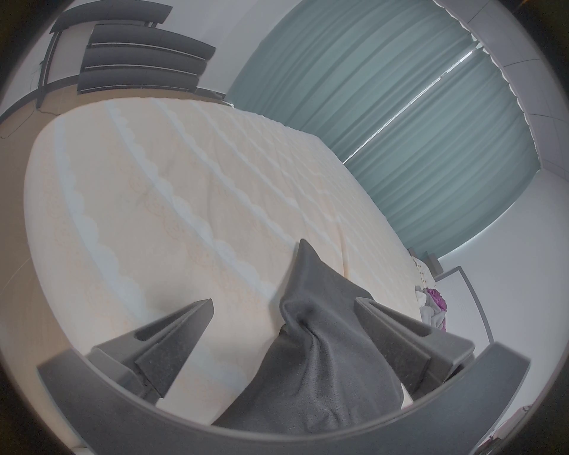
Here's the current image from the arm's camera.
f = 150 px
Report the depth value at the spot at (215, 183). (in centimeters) about 15.9 centimeters
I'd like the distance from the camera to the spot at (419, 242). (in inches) about 57.6 inches
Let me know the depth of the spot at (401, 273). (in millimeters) about 570 millimeters
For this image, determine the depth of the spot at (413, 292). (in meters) about 0.585 meters
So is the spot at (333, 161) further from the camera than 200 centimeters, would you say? no
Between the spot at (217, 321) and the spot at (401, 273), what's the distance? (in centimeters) about 76.1 centimeters
